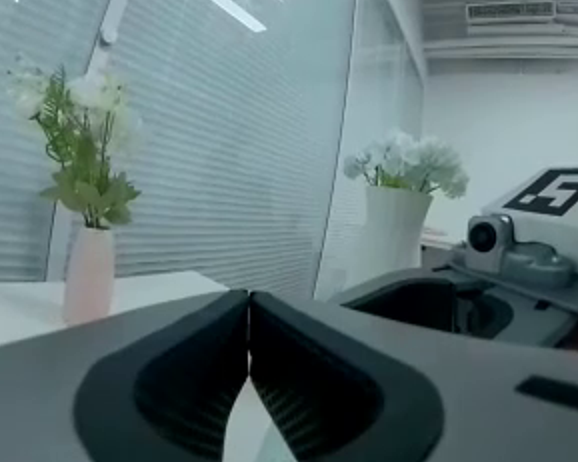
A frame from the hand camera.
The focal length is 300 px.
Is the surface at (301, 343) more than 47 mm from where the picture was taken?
yes
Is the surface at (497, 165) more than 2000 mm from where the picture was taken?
yes
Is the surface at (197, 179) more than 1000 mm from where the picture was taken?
no
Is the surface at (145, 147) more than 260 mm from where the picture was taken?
yes
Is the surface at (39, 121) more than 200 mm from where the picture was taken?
yes
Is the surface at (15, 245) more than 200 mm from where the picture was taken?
yes
